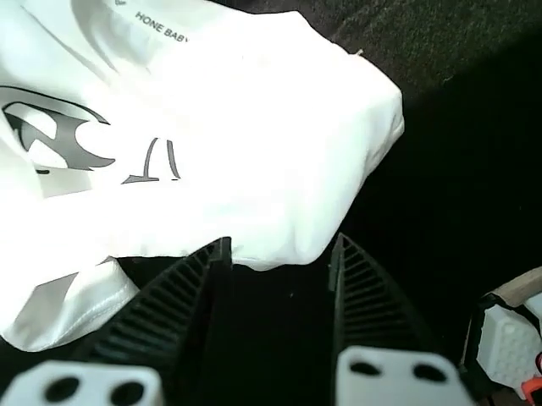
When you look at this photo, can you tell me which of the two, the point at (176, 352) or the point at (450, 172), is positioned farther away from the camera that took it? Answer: point at (450, 172)
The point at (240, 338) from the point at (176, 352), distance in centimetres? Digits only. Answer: 19.4
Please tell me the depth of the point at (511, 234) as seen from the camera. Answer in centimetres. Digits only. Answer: 24.5
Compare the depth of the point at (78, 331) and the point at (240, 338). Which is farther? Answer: point at (240, 338)
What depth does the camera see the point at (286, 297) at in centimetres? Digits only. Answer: 25.7
